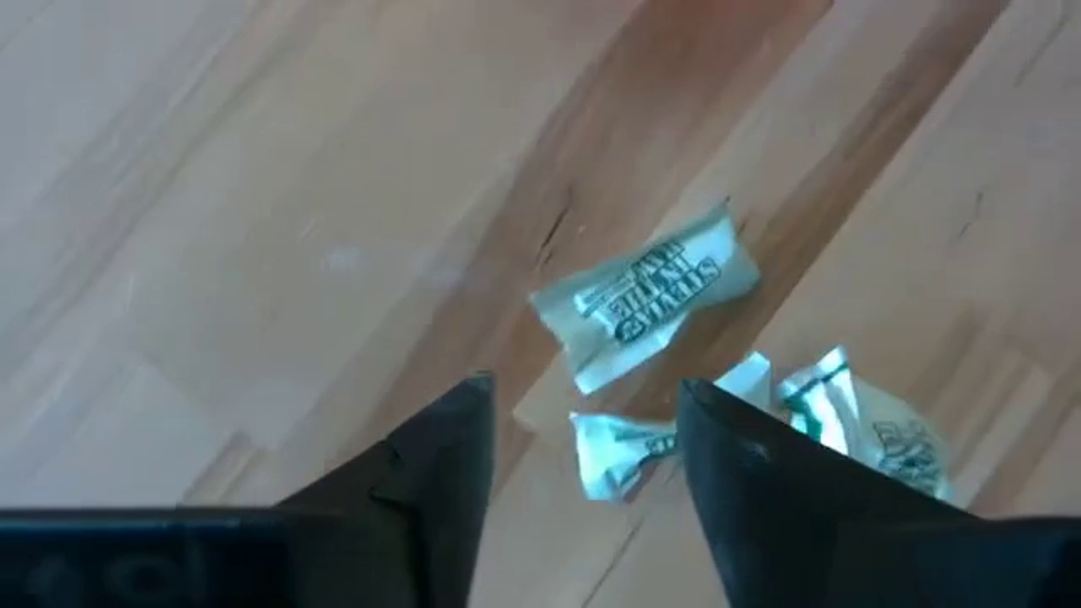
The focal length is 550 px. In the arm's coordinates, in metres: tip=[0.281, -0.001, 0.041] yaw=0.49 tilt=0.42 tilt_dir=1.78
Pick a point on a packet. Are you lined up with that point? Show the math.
Packet: at (613, 311)
Where the gripper would land: (561, 386)
Offset right in the picture ≈ 0.013 m
Offset up in the picture ≈ 0.020 m
Picture right, in the arm's axes = (cos(yaw), sin(yaw)) = (cos(0.49), sin(0.49)) = (0.882, 0.471)
Picture up, in the arm's axes = (-sin(yaw), cos(yaw)) = (-0.471, 0.882)
Move = offset right × picture right + offset up × picture up = 0.013 × (0.882, 0.471) + 0.020 × (-0.471, 0.882) = (0.002, 0.024) m
New position = tip + move = (0.281, -0.001) + (0.002, 0.024) = (0.283, 0.023) m
Distance to move = √(0.002² + 0.024²) = 0.024 m
Lined up (within 0.02 m)? 0.024 ≥ 0.02, so no
